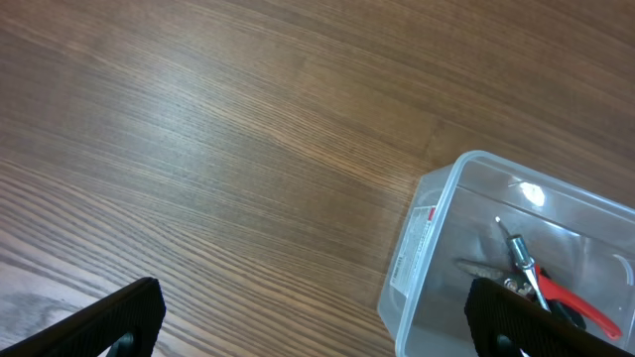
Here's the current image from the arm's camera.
Query: How far does the camera sit from pixel (328, 100)?
Result: About 35 cm from the camera.
Query: closer one? pixel (599, 39) / pixel (141, 211)
Result: Pixel (141, 211) is in front.
Query: Between pixel (104, 301) and pixel (608, 98), how much farther out is the latter?
Result: My estimate is 31 cm.
